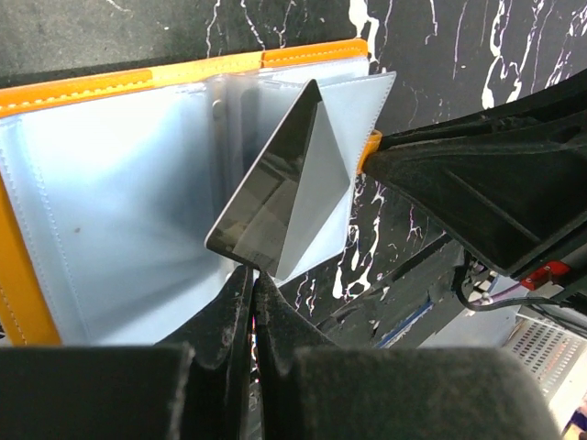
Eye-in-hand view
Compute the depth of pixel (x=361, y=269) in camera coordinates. 261 millimeters
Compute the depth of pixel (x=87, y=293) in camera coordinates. 119 millimeters
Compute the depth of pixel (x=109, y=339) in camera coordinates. 133 millimeters
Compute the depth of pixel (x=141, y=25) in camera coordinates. 109 millimeters
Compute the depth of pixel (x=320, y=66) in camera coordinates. 155 millimeters
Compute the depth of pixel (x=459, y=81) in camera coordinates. 249 millimeters
